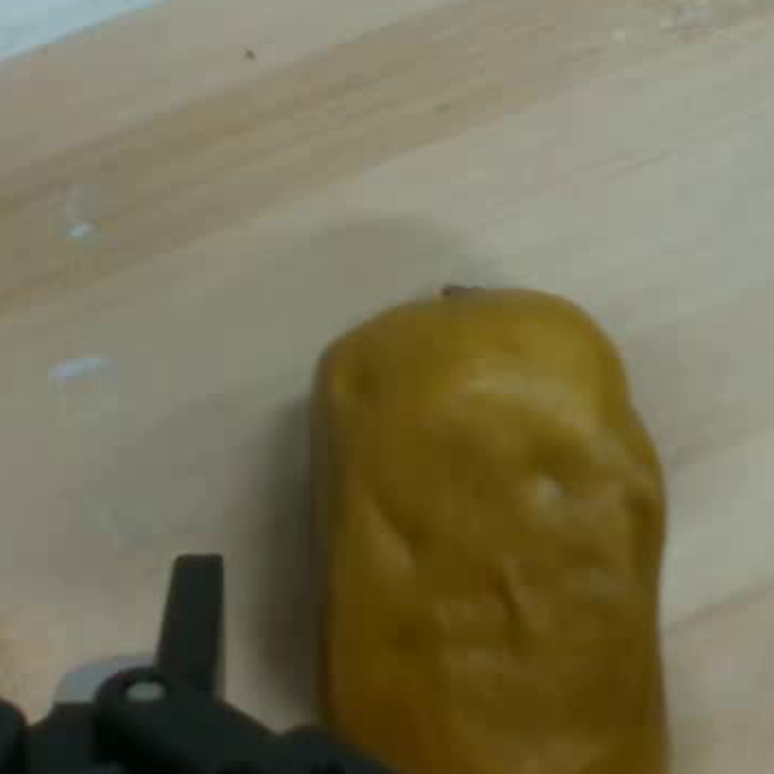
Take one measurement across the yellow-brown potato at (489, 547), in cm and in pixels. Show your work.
Actual span ≈ 4.8 cm
Edge pixels: (327, 553), (661, 541)
Span in pixels = √((661 − 327)² + (553 − 541)²) = 334 px
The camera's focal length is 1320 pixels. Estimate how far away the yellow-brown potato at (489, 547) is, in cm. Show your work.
Distance from the camera = focal length × actual span ÷ span in pixels = 1320 × 4.8 ÷ 334 = 19.0 cm
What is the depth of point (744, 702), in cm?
23.3
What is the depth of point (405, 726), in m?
0.186
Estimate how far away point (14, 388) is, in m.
0.231
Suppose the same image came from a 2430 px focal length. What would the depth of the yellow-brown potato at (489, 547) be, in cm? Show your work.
Distance from the camera = focal length × actual span ÷ span in pixels = 2430 × 4.8 ÷ 334 = 34.9 cm
